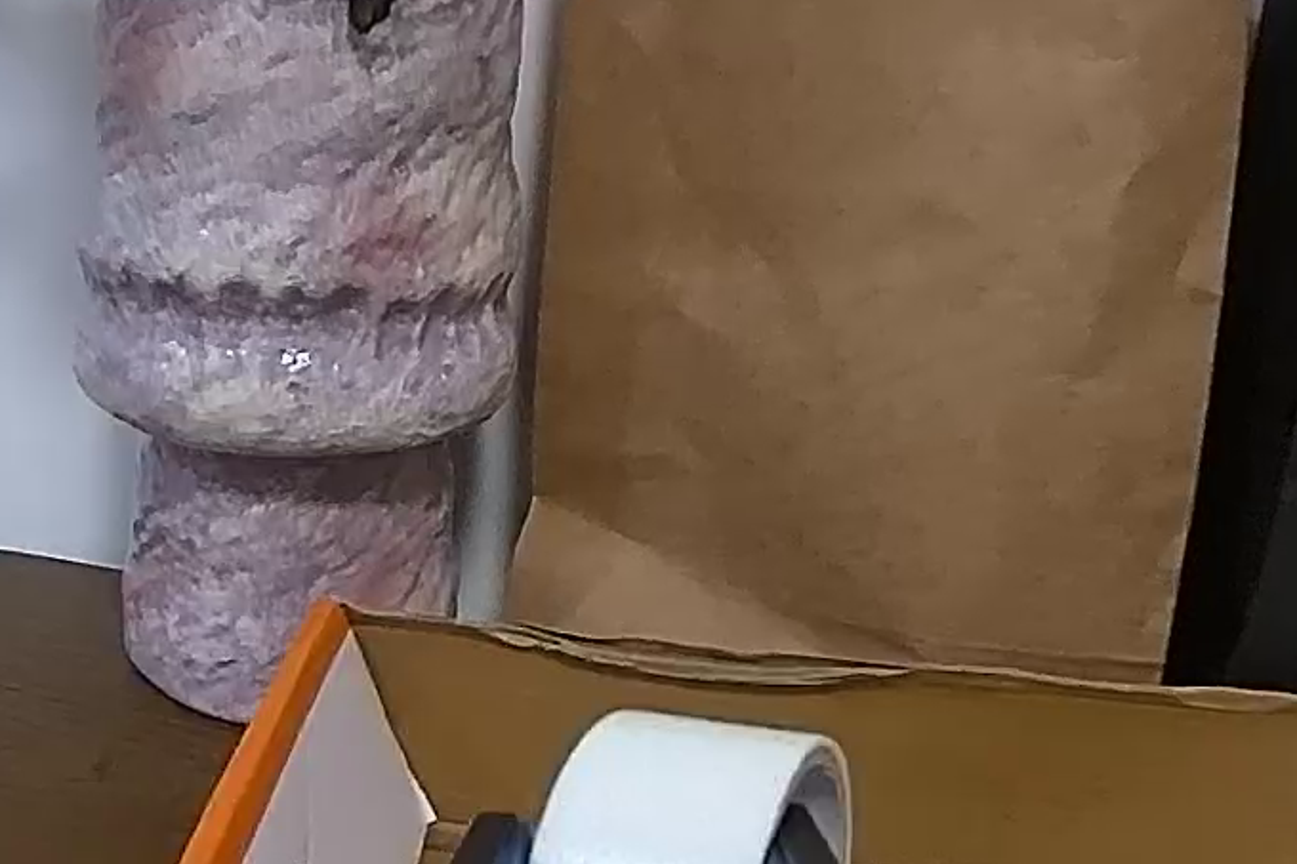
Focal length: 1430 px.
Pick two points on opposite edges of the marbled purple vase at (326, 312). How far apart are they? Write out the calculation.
Real size ≈ 12.4 cm
Edges: (88, 300), (514, 322)
Size in pixels = √((514 − 88)² + (322 − 300)²) = 427 px
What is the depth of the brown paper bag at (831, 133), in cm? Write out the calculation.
Real size ≈ 20.2 cm
Edges: (556, 104), (1230, 175)
Size in pixels = √((1230 − 556)² + (175 − 104)²) = 678 px
Distance from the camera = focal length × real size ÷ size in pixels = 1430 × 20.2 ÷ 678 = 42.6 cm
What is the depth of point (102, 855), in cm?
34.9
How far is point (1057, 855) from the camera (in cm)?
37.4
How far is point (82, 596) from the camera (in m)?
0.483
